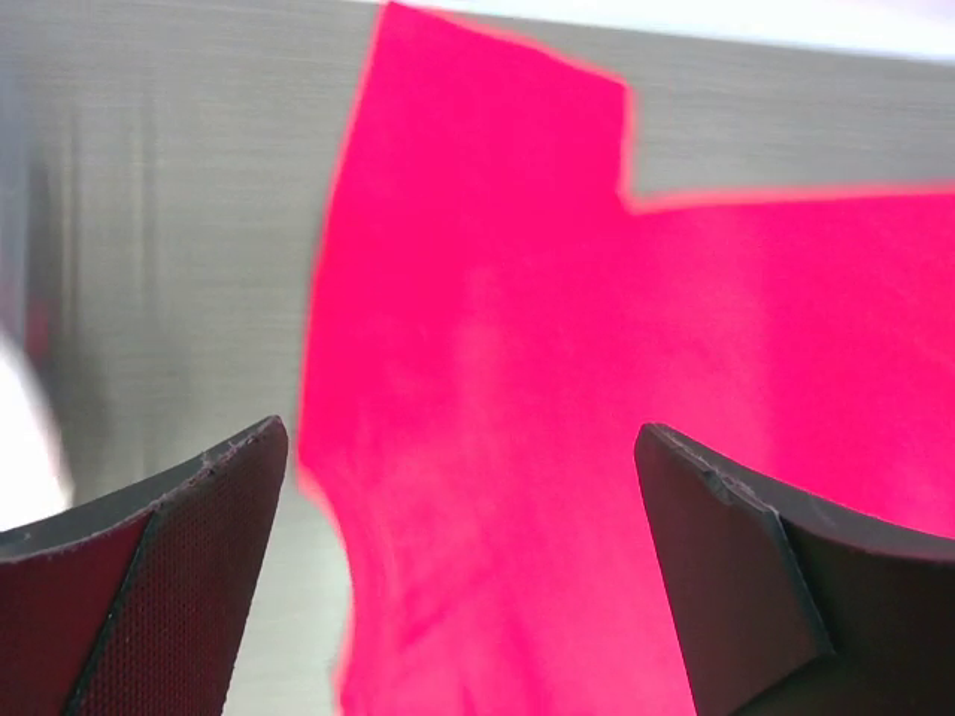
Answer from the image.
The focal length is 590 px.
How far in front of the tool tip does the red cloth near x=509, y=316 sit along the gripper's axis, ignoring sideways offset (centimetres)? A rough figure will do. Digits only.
19

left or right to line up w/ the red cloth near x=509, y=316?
right

